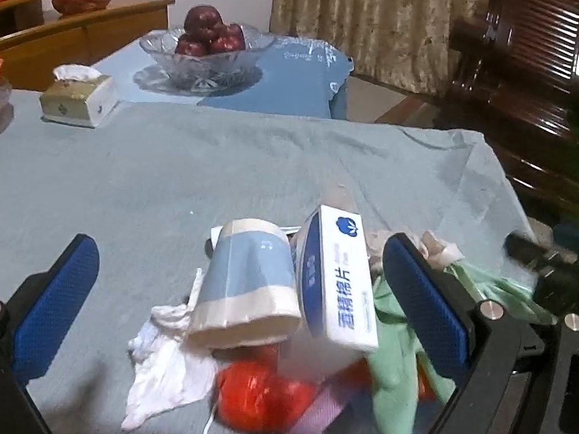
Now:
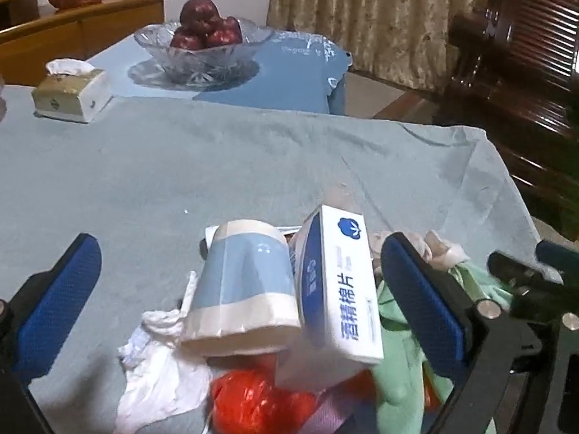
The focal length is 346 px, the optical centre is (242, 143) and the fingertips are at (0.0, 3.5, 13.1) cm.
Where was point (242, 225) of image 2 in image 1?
[246, 224]
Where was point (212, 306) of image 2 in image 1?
[217, 299]
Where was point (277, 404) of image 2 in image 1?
[278, 393]
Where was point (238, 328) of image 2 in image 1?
[242, 318]
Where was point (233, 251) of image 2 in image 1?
[237, 248]
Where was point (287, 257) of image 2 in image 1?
[289, 254]
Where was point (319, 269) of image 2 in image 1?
[318, 264]
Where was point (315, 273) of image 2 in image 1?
[314, 268]
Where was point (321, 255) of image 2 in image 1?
[320, 252]
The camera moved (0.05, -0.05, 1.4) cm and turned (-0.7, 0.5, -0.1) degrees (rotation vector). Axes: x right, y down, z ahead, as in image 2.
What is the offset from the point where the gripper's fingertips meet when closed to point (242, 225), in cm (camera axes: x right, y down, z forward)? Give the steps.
Same point in image 1: (246, 224)
Lens distortion: small
Without the rotation = (246, 224) rotated by (0.7, -0.5, 0.1) degrees = (243, 220)
Disparity in y = 220 - 225 = -5 px, too small to triangulate
Depth by eye ≈ 20.8 cm
Right of the camera = (x - centre x) × depth / focal length = (242 - 242) × 20.8 / 346 = 0.0 cm
Down from the camera = (y - centre y) × depth / focal length = (225 - 143) × 20.8 / 346 = 4.9 cm
Offset = (right, down, depth) - fingertips = (0.0, 4.9, 20.8) - (0.0, 3.5, 13.1) = (0.0, 1.4, 7.7) cm
Between the fingers? no
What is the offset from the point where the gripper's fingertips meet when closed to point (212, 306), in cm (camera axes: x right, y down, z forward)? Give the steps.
Same point in image 1: (217, 299)
Lens distortion: too large to triangulate
Depth by eye ≈ 17.5 cm
Right of the camera ≈ -1.7 cm
Down from the camera ≈ 9.0 cm
Offset = (right, down, depth) - fingertips = (-1.7, 9.0, 17.5) - (0.0, 3.5, 13.1) = (-1.7, 5.5, 4.4) cm
Between the fingers? no
